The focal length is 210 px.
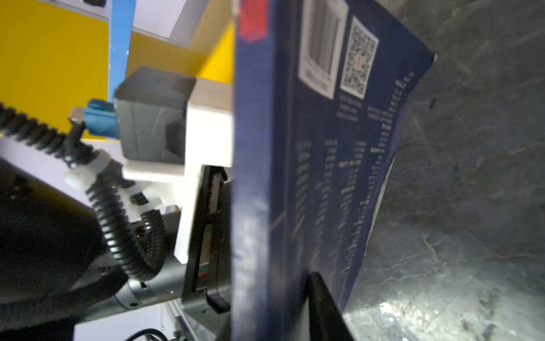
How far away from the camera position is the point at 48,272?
113 millimetres

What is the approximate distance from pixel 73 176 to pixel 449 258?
182 millimetres

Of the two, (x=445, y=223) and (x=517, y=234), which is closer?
(x=517, y=234)

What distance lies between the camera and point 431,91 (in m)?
0.117

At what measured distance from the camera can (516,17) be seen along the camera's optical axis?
0.292 feet

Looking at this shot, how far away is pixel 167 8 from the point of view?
1.897ft

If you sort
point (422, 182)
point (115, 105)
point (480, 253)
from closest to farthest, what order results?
point (115, 105) < point (480, 253) < point (422, 182)

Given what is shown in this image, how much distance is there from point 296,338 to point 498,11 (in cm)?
15.9

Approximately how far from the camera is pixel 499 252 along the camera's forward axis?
0.316 ft

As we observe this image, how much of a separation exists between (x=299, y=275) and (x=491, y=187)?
0.346ft

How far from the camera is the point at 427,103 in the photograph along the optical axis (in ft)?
0.389

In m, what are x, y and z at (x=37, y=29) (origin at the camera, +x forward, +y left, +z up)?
(0.334, 0.352, 0.199)

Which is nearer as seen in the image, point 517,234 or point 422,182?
point 517,234

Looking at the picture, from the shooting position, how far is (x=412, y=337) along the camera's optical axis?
5.00 inches

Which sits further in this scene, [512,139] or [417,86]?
[417,86]

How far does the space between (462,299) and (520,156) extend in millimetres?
72

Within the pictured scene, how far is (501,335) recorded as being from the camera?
0.096 metres

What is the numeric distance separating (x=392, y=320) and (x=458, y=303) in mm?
41

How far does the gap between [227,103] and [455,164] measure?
12.0cm

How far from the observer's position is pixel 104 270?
13.6 cm

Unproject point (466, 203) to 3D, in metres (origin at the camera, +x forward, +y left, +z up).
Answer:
(0.106, -0.100, -0.016)

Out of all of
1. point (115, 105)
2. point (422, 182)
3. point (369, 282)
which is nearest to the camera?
point (115, 105)

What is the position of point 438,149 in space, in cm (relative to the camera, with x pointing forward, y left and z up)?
(11.5, -9.4, 1.1)
